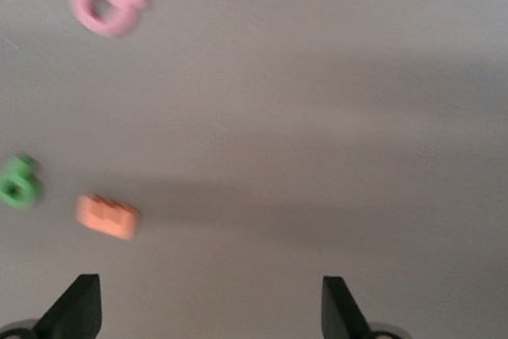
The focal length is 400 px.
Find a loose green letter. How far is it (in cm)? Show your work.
Pixel: (18, 181)
Edge pixels: (5, 202), (38, 164)
Span in pixels = sqrt((38 - 5)^2 + (202 - 164)^2) = 50 px
Actual span: about 3.3 cm
Depth = focal length * actual span / span in pixels = 400 * 3.3 / 50 = 26.4 cm
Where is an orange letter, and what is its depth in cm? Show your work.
Pixel: (109, 215)
Edge pixels: (102, 232), (112, 200)
Span in pixels = sqrt((112 - 102)^2 + (232 - 200)^2) = 34 px
Actual span: about 2.2 cm
Depth = focal length * actual span / span in pixels = 400 * 2.2 / 34 = 25.9 cm
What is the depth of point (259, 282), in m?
0.271
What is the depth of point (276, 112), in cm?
23.8
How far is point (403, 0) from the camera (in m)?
0.215
